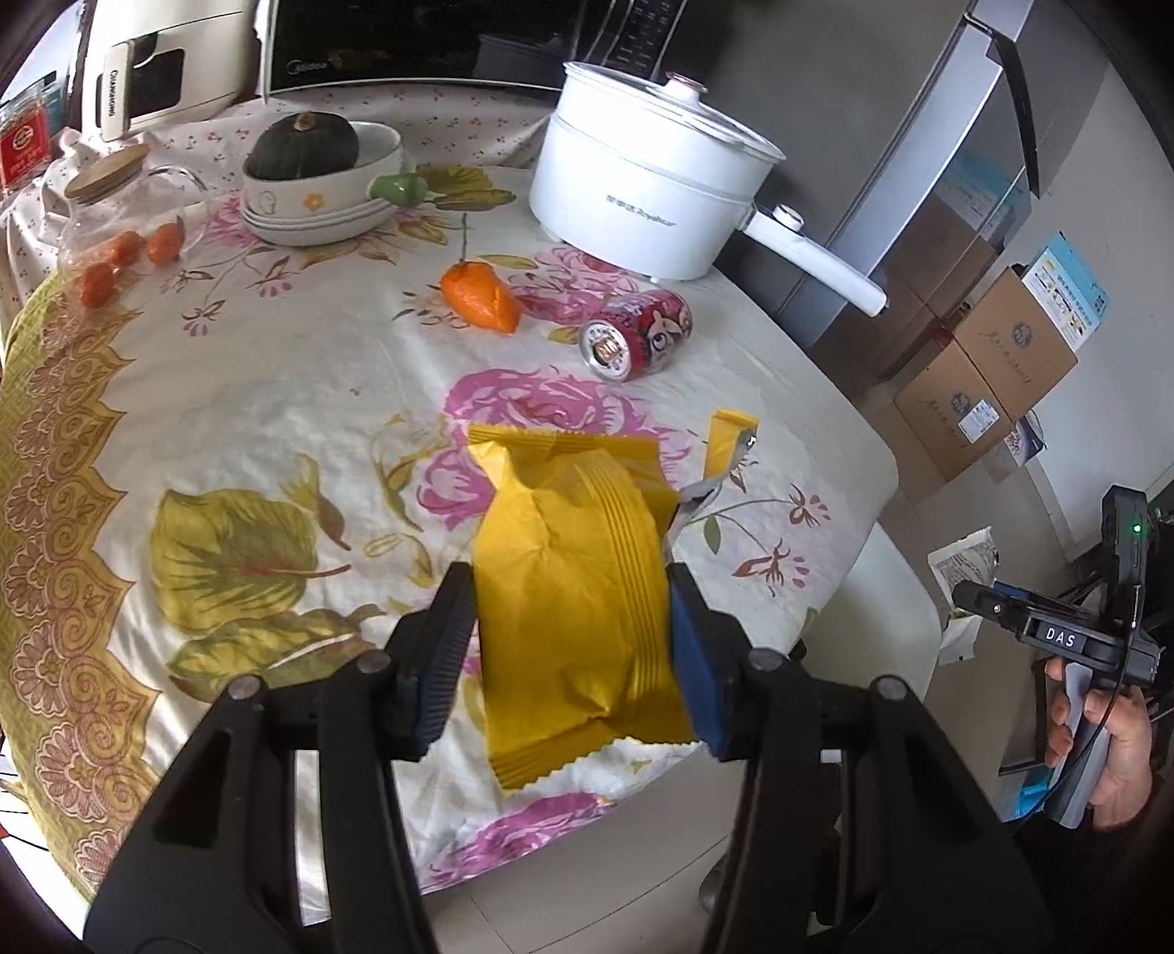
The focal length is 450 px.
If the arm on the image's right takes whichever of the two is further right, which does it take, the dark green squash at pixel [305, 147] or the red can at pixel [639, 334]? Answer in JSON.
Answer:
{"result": "the red can"}
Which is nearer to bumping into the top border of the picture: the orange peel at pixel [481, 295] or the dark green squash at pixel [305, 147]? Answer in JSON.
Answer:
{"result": "the dark green squash"}
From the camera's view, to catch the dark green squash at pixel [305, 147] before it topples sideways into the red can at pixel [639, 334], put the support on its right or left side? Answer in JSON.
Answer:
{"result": "right"}
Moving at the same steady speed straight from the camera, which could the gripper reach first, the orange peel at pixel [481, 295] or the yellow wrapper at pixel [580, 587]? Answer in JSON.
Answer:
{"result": "the yellow wrapper"}
